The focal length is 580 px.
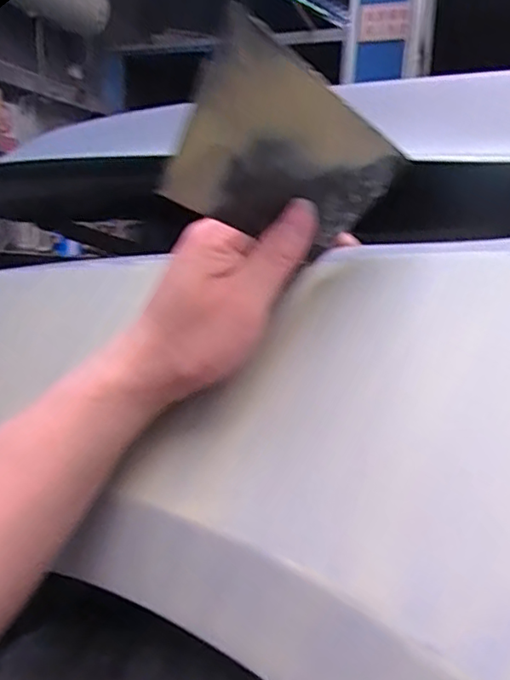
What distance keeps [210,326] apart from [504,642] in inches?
6.67

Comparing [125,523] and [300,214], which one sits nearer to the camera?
[300,214]

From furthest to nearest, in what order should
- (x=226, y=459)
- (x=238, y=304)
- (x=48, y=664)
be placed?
(x=48, y=664) > (x=226, y=459) > (x=238, y=304)

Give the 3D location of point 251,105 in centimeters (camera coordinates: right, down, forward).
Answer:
(-0.1, -9.4, 23.3)

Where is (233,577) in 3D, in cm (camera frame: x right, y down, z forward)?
(-1.0, 11.5, 27.9)

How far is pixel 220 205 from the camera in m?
0.260

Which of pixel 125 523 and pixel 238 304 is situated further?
pixel 125 523

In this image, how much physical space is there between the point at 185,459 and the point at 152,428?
0.023 meters

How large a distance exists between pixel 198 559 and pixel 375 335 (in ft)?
0.460

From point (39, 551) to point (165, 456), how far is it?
7.4cm

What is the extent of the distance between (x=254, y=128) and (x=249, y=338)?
94mm

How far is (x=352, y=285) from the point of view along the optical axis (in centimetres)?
29.6

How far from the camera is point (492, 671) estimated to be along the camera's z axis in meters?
0.211

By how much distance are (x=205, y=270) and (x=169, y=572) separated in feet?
0.503

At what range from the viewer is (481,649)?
0.706ft

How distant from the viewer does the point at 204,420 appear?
0.960ft

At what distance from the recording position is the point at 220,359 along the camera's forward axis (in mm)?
278

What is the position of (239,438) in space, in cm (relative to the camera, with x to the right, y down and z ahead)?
(-0.8, 4.9, 28.8)

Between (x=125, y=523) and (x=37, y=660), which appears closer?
(x=125, y=523)

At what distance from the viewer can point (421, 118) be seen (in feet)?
0.899

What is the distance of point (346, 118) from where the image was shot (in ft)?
0.852

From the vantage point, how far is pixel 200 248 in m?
0.269

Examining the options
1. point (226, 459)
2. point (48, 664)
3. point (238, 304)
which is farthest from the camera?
point (48, 664)
